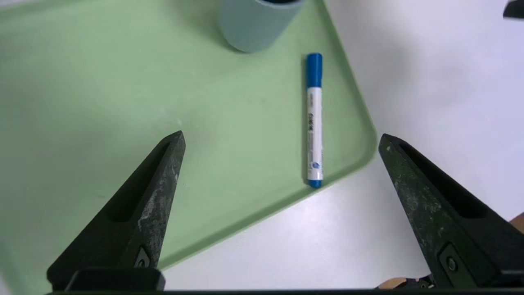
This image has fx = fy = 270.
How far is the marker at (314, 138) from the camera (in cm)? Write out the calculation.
Real size ≈ 14.5 cm
Opposite edges: (314, 53), (315, 187)
Size in the image = sqrt((315 - 314)^2 + (187 - 53)^2) = 134 px
Distance = focal length * real size / size in the image = 270 * 14.5 / 134 = 29.2 cm
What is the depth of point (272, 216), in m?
0.284
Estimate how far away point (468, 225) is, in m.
0.072
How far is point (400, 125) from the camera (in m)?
0.327
